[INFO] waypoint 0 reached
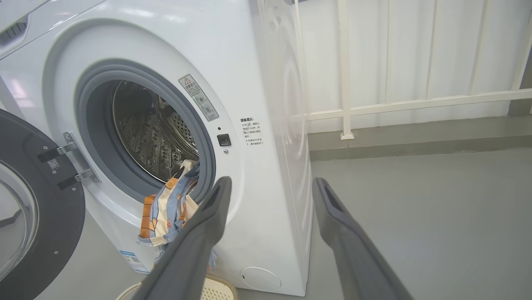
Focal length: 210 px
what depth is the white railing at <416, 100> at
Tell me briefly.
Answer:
Around 41.2 inches.
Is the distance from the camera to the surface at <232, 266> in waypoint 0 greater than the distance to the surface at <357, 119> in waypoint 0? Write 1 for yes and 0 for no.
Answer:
0
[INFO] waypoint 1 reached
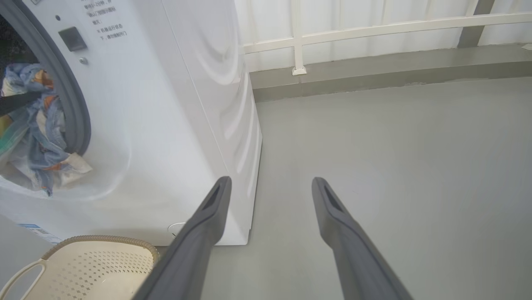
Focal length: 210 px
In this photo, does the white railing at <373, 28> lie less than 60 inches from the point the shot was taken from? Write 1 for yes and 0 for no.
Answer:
1
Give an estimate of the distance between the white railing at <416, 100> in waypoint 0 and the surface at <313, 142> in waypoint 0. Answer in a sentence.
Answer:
That's roughly 22.7 inches.
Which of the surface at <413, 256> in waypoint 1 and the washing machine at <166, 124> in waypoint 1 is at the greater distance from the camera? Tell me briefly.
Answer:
The surface at <413, 256> in waypoint 1, I'd say.
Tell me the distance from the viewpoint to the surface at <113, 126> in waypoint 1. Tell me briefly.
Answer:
Depth: 11.3 inches.
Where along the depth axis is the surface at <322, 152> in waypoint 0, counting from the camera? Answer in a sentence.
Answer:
It's 45.1 inches away.
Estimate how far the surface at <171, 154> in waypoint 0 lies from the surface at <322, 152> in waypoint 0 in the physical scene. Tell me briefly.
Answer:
approx 32.1 inches
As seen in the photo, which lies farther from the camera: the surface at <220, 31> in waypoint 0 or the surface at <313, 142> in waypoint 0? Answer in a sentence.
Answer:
It would be the surface at <313, 142> in waypoint 0.
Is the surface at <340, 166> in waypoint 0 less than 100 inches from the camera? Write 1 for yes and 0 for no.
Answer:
1
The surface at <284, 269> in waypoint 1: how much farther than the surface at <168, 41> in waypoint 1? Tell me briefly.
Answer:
About 8.5 inches.
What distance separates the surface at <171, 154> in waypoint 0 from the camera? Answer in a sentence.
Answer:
That's 23.6 inches.
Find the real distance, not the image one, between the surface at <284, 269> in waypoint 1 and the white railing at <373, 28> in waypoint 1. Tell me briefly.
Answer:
About 43.0 inches, straight-line.
